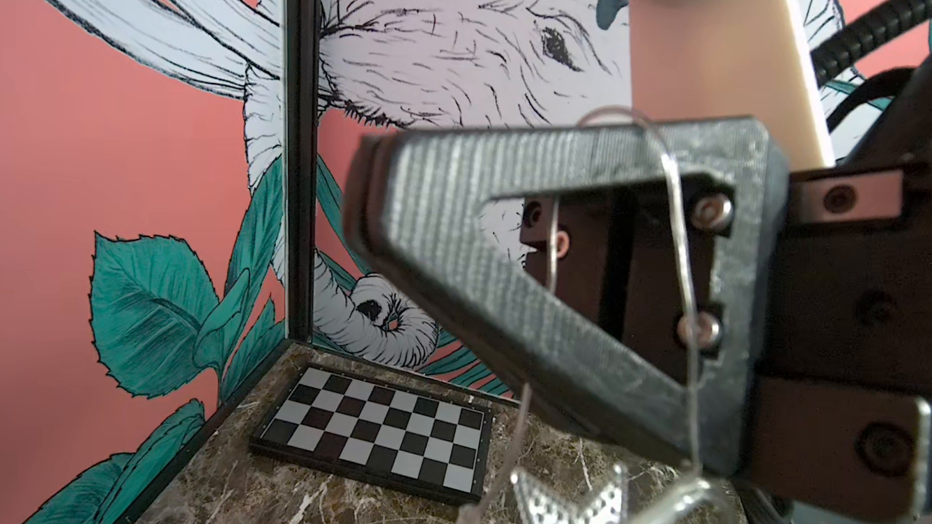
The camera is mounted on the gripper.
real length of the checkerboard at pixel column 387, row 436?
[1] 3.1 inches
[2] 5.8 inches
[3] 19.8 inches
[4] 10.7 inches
[4]
